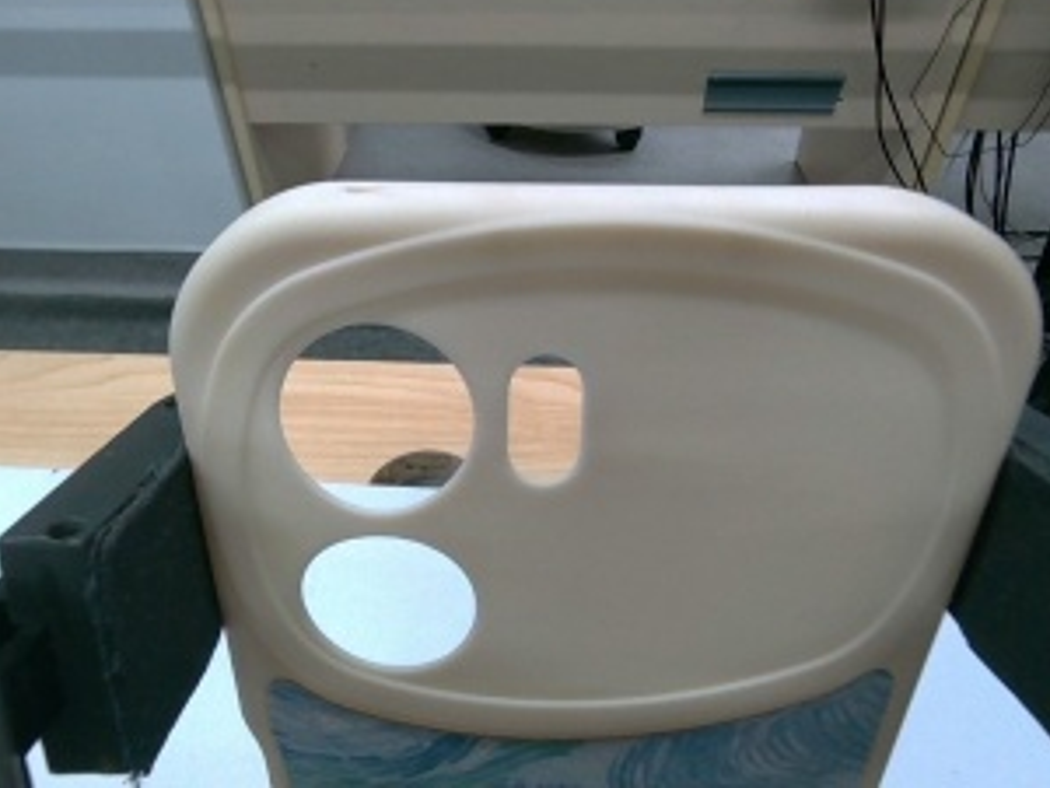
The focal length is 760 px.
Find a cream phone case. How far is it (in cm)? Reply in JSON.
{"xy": [642, 474], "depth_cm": 7.6}
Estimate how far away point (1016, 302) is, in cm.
6.9
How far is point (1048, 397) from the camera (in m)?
1.168
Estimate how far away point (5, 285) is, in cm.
155.0
